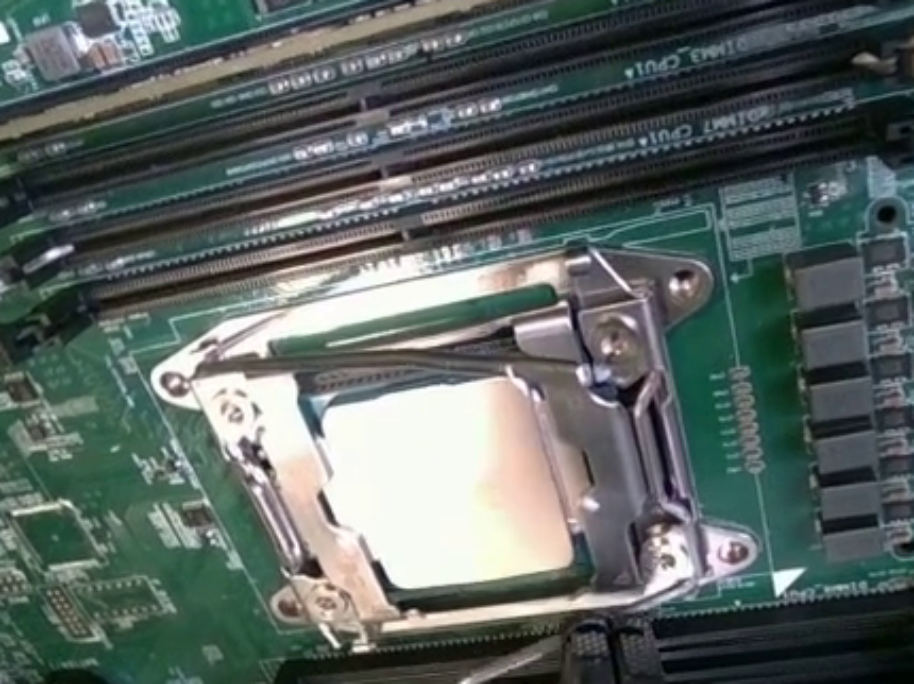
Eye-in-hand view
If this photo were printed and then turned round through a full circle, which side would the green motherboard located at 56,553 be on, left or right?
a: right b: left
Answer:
b
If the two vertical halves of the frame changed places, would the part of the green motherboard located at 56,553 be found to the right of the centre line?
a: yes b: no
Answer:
a
